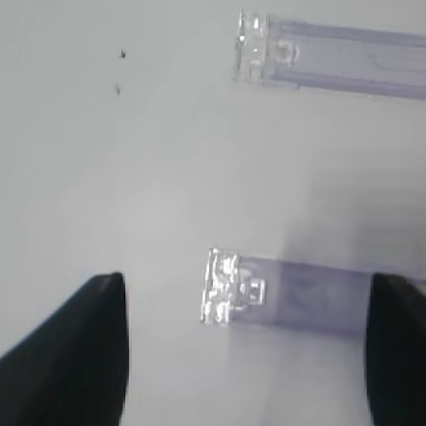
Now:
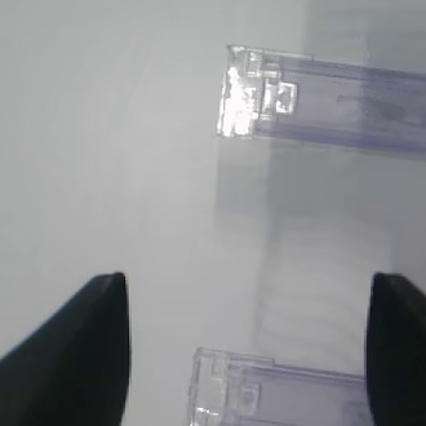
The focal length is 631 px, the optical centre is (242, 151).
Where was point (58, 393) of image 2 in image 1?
on the gripper
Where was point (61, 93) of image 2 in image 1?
out of view
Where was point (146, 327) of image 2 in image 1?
[199, 0]
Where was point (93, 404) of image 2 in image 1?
on the gripper
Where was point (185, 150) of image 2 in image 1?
out of view
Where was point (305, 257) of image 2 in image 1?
out of view
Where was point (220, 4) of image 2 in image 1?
out of view
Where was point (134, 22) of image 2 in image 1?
out of view
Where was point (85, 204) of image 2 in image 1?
out of view
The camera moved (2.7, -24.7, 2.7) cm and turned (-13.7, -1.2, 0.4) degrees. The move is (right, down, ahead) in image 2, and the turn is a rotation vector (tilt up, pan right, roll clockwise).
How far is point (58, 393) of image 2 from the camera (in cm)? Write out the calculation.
In image 1: it moves with the camera, so can't triangulate
Estimated depth ≈ 8.1 cm
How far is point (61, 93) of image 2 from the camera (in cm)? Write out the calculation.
In image 1: out of view, so can't triangulate
Estimated depth ≈ 28.7 cm
